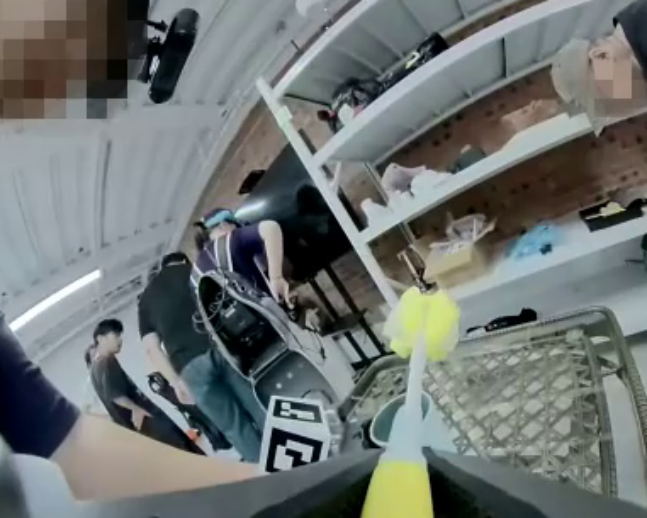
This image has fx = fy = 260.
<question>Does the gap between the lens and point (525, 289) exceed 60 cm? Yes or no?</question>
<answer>yes</answer>
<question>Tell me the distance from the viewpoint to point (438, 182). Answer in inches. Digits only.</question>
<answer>35.2</answer>
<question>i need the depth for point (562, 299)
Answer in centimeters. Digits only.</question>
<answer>96.5</answer>
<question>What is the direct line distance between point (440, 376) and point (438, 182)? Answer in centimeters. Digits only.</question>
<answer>72.2</answer>
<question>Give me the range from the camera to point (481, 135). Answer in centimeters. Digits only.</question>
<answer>122.6</answer>
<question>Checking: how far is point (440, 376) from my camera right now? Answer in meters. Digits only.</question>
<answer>0.447</answer>
